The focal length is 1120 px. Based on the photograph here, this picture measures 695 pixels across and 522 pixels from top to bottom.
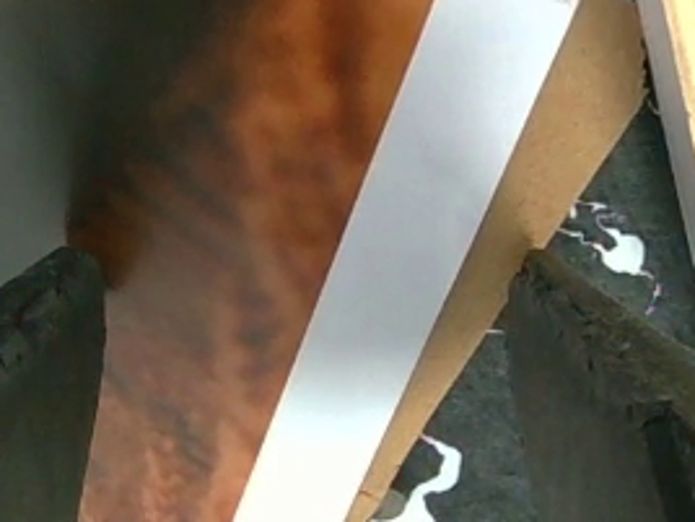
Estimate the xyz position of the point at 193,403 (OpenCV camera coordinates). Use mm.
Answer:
(-23, 21, 167)

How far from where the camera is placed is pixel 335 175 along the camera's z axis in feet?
0.467

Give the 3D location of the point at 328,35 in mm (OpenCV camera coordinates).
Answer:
(-2, -27, 130)

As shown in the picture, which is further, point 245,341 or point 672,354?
point 245,341

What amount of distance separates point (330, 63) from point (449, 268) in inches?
1.38

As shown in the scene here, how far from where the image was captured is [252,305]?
156mm

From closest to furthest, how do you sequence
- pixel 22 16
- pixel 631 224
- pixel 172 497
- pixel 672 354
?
1. pixel 672 354
2. pixel 22 16
3. pixel 631 224
4. pixel 172 497

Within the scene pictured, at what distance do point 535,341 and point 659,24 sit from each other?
1.54 inches

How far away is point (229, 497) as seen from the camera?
17.9 centimetres

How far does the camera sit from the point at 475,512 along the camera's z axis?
18.5 centimetres

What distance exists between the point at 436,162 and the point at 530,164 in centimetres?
1.2

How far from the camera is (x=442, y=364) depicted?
0.163m

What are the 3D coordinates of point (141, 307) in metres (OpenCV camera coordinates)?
(-0.029, 0.006, 0.156)

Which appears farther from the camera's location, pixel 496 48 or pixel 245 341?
pixel 245 341

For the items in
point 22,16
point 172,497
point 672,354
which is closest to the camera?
point 672,354

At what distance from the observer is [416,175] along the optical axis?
142mm

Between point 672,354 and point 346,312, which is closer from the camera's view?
point 672,354

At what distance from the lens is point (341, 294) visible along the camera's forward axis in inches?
6.08

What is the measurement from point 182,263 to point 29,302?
3.4 cm

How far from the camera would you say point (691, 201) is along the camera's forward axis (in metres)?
0.144

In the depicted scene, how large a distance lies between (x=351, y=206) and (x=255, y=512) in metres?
0.060

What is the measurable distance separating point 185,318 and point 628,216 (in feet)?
0.203

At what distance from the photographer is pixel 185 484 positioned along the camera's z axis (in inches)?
6.98
